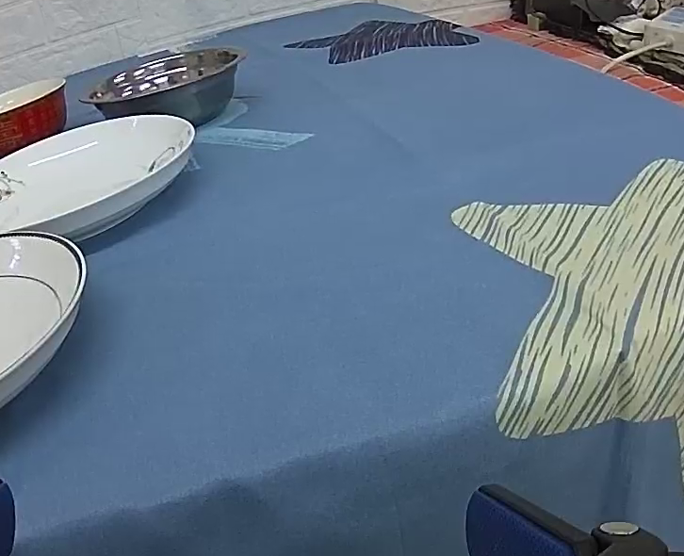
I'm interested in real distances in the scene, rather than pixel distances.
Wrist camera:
<question>Please estimate how far the point at (655, 316) lies from the point at (599, 161). Reply in plain English.</question>
<answer>The point at (599, 161) lies at a distance from the point at (655, 316) of about 0.159 meters.</answer>
<question>camera-to-point at (450, 149) minus camera-to-point at (92, 427)? Reply in plain English.</question>
<answer>The point at (450, 149) is farther from the camera than the point at (92, 427) by 0.179 meters.</answer>
<question>Camera-to-point at (655, 316) range? Reply in plain English.</question>
<answer>Along the camera's viewing axis, the point at (655, 316) is 0.252 meters out.</answer>
<question>Work out how far the point at (320, 373) is from the camera's viewpoint. Reply in plain English.</question>
<answer>The image puts the point at (320, 373) at a depth of 0.260 meters.</answer>
<question>Now determine: the point at (390, 477) or the point at (599, 161), which is farther from the camera? Reply in plain English.</question>
<answer>Ranking the point at (390, 477) and the point at (599, 161) by depth, the farther comes out as the point at (599, 161).</answer>
